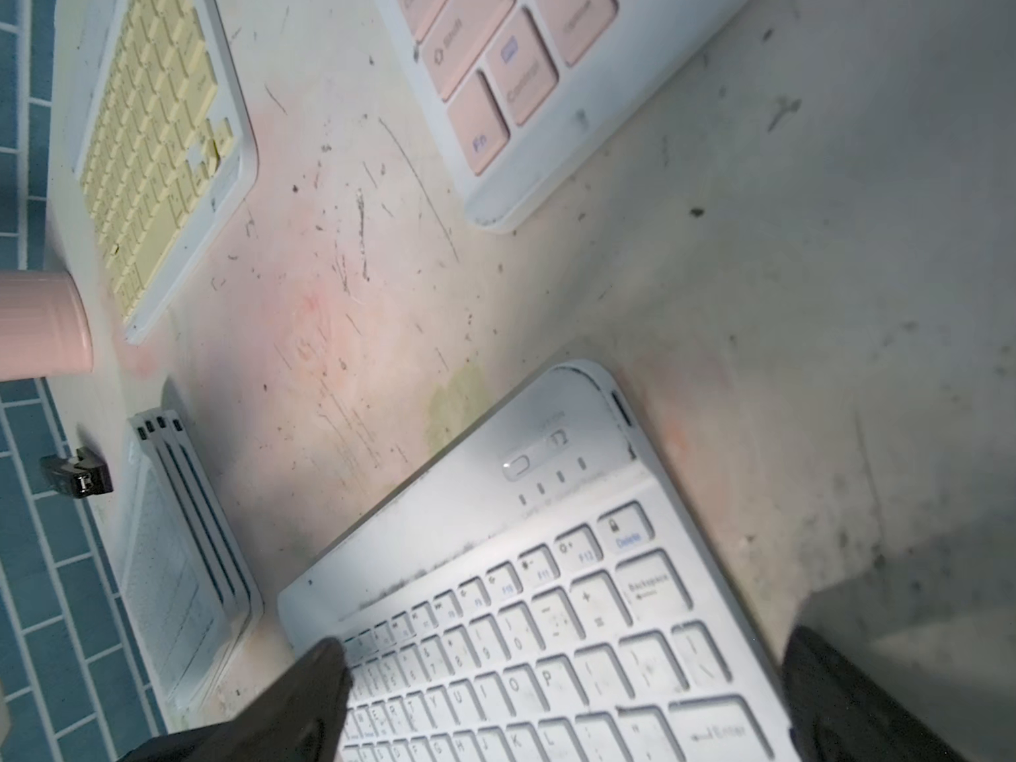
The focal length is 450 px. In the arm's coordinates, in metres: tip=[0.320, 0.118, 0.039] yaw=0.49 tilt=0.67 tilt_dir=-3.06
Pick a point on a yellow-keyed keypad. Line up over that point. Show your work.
Yellow-keyed keypad: at (158, 147)
Spot straight below the gripper: (616, 587)
Offset right in the image: about -0.272 m
Offset up in the image: about 0.140 m
Image right, in the arm's axes = (cos(yaw), sin(yaw)) = (cos(0.49), sin(0.49)) = (0.882, 0.471)
Image up, in the arm's axes = (-sin(yaw), cos(yaw)) = (-0.471, 0.882)
Move = offset right * image right + offset up * image up = -0.272 * (0.882, 0.471) + 0.140 * (-0.471, 0.882) = (-0.306, -0.005) m
Goal = tip + move = (0.320, 0.118) + (-0.306, -0.005) = (0.014, 0.113) m
Distance to move = sqrt((-0.306)^2 + (-0.005)^2) = 0.306 m
Lined up before the move (within 0.02 m)? 0.306 >= 0.02, so no
